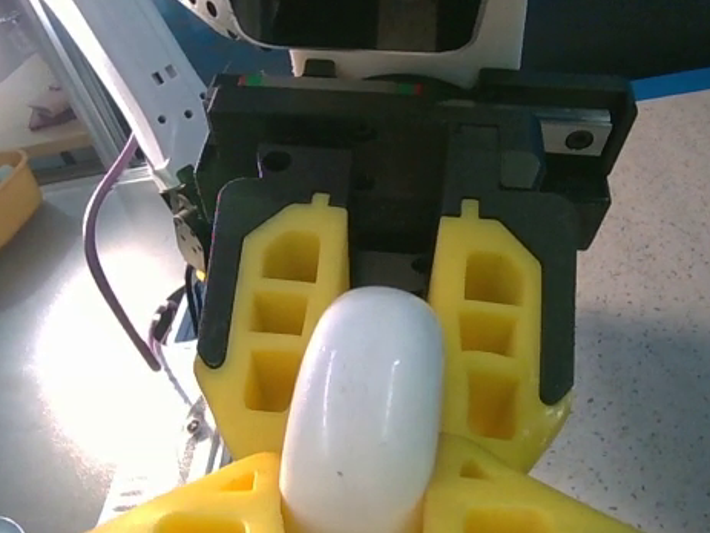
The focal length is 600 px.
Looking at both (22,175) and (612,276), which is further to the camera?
(22,175)

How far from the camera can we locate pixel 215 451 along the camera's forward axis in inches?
16.64

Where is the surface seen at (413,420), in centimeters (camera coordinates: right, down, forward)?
(0.7, 1.9, 7.4)

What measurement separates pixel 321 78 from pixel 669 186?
1.623ft

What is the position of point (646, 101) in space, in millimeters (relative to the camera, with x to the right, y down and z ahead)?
(316, -179, 649)

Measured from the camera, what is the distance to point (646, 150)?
0.584m

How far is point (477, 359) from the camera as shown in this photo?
0.342 ft

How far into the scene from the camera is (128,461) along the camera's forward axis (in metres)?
0.433

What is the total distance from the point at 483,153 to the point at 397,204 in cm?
3.0

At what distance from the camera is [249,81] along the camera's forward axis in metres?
0.140

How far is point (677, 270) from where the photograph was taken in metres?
0.461

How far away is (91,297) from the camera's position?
0.597 metres

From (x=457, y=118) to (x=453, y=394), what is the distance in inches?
2.30

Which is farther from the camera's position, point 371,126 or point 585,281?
point 585,281

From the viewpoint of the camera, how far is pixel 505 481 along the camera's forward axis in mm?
78

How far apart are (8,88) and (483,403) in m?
1.168

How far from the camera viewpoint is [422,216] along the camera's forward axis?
145 millimetres

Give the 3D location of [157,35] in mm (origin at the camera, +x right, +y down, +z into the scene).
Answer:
(-131, -152, 391)

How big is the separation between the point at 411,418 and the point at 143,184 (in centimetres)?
75.0

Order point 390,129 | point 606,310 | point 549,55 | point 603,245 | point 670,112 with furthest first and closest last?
point 549,55, point 670,112, point 603,245, point 606,310, point 390,129

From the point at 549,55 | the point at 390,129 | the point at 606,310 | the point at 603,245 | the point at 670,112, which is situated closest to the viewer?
the point at 390,129

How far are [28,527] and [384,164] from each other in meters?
0.413

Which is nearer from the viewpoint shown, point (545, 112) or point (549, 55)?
point (545, 112)
